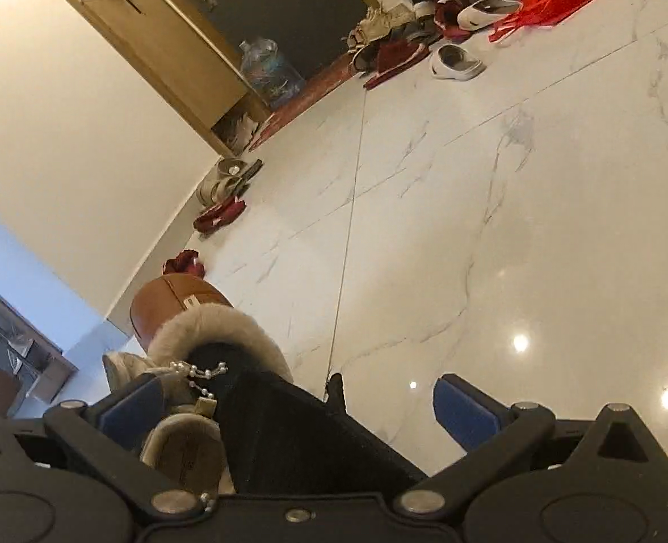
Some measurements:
dist pixel (464, 424) to the brown fur-lined boot @ (196, 316)?
roughly 33.4 cm
dist pixel (620, 371) to pixel (114, 164)?
roughly 152.3 cm
dist pixel (121, 300) to pixel (42, 1)?
roughly 142.9 cm
